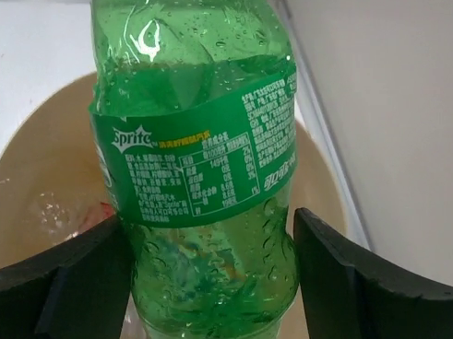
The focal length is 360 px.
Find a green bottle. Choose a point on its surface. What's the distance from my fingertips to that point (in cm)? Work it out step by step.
Where the fingertips would meet: pixel (216, 215), depth ≈ 14.9 cm
Green bottle: pixel (192, 107), depth ≈ 9.9 cm
Forward = object depth - fingertip depth = 9.9 - 14.9 = -5.0 cm
Right of the fingertips ≈ -0.5 cm
Down from the fingertips ≈ -3.6 cm
Distance = √(forward² + right² + down²) = √((-5.0)² + (-0.5)² + (-3.6)²) = 6.2 cm
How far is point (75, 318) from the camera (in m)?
0.086
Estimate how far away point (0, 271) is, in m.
0.084
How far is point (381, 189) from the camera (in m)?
0.554
